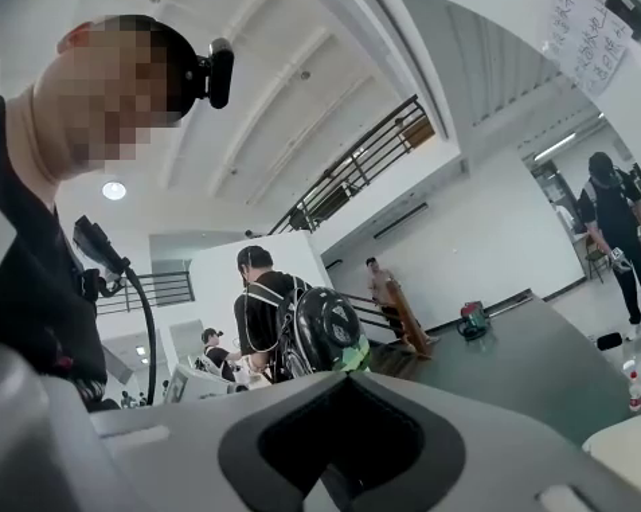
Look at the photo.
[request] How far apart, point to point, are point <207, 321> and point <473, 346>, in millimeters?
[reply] 5435 mm
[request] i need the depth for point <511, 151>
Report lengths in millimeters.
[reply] 2590 mm
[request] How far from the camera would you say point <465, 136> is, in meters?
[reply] 1.917 m
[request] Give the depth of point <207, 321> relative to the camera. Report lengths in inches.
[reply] 179.6 in
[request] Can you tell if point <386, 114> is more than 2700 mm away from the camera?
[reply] Yes
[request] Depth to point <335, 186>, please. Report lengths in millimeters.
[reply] 3935 mm
